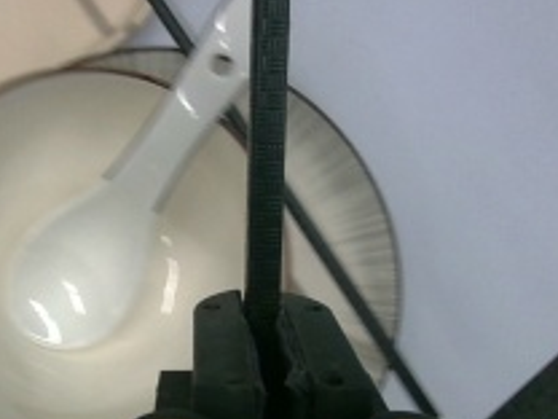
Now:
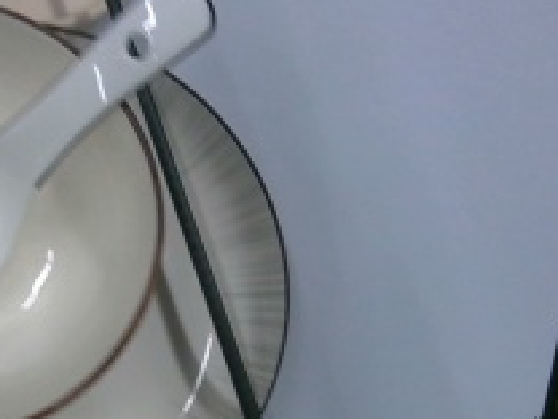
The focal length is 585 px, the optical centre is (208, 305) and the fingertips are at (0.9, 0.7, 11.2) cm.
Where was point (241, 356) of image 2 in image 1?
[360, 296]
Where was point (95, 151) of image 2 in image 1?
[197, 164]
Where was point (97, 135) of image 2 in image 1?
[202, 154]
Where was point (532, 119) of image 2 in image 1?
out of view
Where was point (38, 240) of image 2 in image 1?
[159, 254]
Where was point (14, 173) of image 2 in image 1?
[132, 205]
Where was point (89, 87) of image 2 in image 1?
[184, 112]
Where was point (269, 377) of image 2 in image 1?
[392, 310]
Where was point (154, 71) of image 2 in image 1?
[242, 81]
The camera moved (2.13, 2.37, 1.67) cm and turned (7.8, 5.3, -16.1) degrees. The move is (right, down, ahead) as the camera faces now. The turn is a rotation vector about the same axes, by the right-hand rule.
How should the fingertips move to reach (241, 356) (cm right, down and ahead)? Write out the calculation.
In image 1: (360, 296)
Lens distortion: small
Without the rotation = (360, 296) rotated by (-7.8, -5.3, 16.1) degrees = (291, 409)
Disparity in y = 409 - 356 = 53 px
Pixels from centre = 409 - 305 = 104 px
Depth = (focal length * move down - pixels from centre * move ahead) / disparity = (585 * 2.37 - 104 * 1.67) / 53 = (1386.45 - 173.68) / 53 = 1212.77 / 53 = 22.9 cm
Right of the camera = (x - centre x) * depth / focal length = (241 - 208) * 22.9 / 585 = 1.3 cm
Down from the camera = (y - centre y) * depth / focal length = (356 - 305) * 22.9 / 585 = 2.0 cm
Offset = (right, down, depth) - fingertips = (1.3, 2.0, 22.9) - (0.9, 0.7, 11.2) = (0.4, 1.3, 11.7) cm
Would the fingertips close on that exact spot? no
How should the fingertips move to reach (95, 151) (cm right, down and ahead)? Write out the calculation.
In image 1: (197, 164)
Lens distortion: small
Without the rotation = (197, 164) rotated by (-7.8, -5.3, 16.1) degrees = (172, 240)
Disparity in y = 240 - 151 = 89 px
Pixels from centre = 240 - 305 = -65 px
Depth = (focal length * move down - pixels from centre * move ahead) / disparity = (585 * 2.37 - (-65) * 1.67) / 89 = (1386.45 - (-108.55)) / 89 = 1495 / 89 = 16.8 cm
Right of the camera = (x - centre x) * depth / focal length = (95 - 208) * 16.8 / 585 = -3.2 cm
Down from the camera = (y - centre y) * depth / focal length = (151 - 305) * 16.8 / 585 = -4.4 cm
Offset = (right, down, depth) - fingertips = (-3.2, -4.4, 16.8) - (0.9, 0.7, 11.2) = (-4.1, -5.1, 5.6) cm
Would the fingertips close on that exact spot? no
